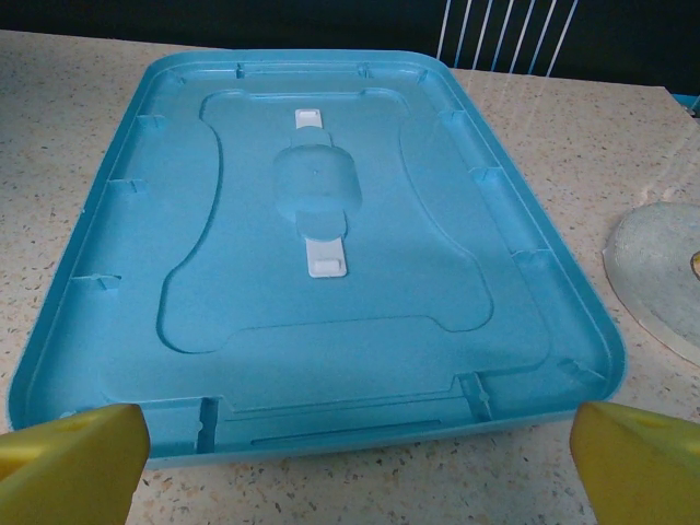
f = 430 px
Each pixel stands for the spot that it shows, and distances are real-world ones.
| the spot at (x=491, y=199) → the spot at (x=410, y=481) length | 174 millimeters. |
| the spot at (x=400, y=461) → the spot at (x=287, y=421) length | 45 millimeters. |
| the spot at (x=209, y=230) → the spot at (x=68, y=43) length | 311 millimeters. |
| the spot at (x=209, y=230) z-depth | 232 millimeters. |
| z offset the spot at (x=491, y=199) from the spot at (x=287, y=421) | 100 millimeters. |
